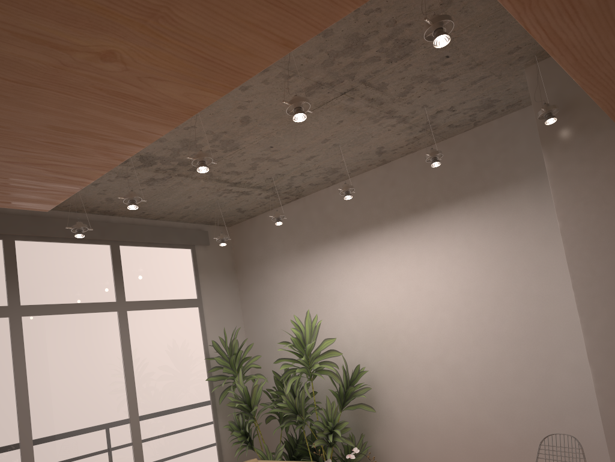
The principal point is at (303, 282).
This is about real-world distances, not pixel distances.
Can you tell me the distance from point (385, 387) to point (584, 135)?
9.44 feet

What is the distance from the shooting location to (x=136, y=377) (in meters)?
5.37

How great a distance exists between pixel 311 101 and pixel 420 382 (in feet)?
9.09

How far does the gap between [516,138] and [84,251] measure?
4.10m

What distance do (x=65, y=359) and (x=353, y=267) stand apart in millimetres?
2903

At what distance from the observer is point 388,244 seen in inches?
205

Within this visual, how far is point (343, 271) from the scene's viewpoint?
5577 millimetres

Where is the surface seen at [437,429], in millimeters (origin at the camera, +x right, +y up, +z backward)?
(1233, -1355, -4887)

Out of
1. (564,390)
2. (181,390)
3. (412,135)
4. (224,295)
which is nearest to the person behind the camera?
(564,390)

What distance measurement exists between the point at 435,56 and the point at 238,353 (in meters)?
3.56

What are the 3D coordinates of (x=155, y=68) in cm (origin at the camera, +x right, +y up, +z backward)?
(-44, 63, -157)

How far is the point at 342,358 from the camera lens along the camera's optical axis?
5597mm

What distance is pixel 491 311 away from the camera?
454 cm

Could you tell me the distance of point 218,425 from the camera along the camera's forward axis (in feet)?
19.7

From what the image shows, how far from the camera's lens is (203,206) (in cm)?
568

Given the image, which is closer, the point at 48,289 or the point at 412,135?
the point at 412,135

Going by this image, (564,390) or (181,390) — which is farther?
(181,390)

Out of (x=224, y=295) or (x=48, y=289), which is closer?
(x=48, y=289)

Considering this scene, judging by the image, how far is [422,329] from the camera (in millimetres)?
4975

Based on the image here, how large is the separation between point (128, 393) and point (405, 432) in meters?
2.75

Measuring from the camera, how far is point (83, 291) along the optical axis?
5.12 metres

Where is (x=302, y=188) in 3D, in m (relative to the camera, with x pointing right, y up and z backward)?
(-0.01, 0.99, -5.60)

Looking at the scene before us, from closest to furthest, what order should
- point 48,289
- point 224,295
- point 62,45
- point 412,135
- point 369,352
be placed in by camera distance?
point 62,45 < point 412,135 < point 48,289 < point 369,352 < point 224,295
